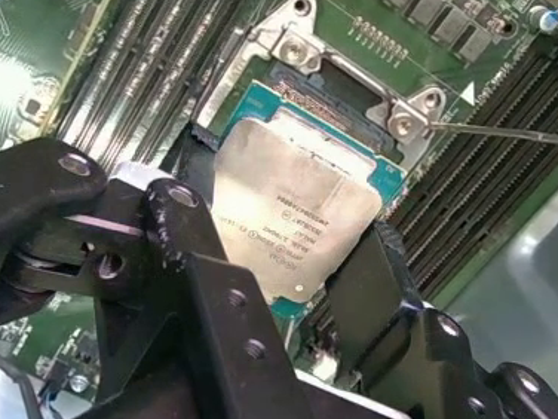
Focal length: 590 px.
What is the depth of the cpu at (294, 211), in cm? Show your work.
Physical size ≈ 4.3 cm
Edges: (216, 161), (352, 249)
Apparent size = √((352 − 216)² + (249 − 161)²) = 162 px
Depth = focal length × physical size / apparent size = 590 × 4.3 / 162 = 15.7 cm
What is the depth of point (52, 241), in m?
0.102
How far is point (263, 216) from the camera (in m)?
0.149
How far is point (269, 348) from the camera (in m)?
0.082
